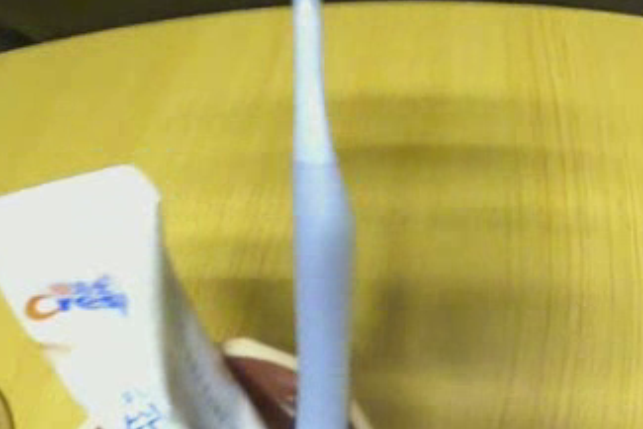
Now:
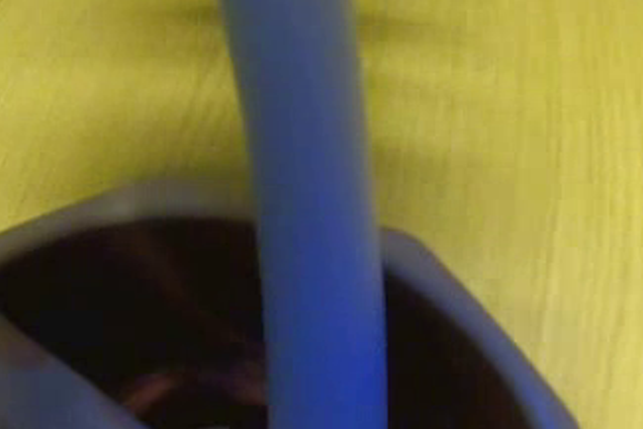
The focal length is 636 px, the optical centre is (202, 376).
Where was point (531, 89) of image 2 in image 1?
[215, 178]
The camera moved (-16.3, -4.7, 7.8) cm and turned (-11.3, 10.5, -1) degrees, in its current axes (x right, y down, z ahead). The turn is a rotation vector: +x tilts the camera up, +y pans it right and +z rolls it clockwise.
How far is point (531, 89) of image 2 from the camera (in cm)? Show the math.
Match in image 1: (215, 178)
Lens distortion: too large to triangulate
Depth by eye ≈ 18.7 cm
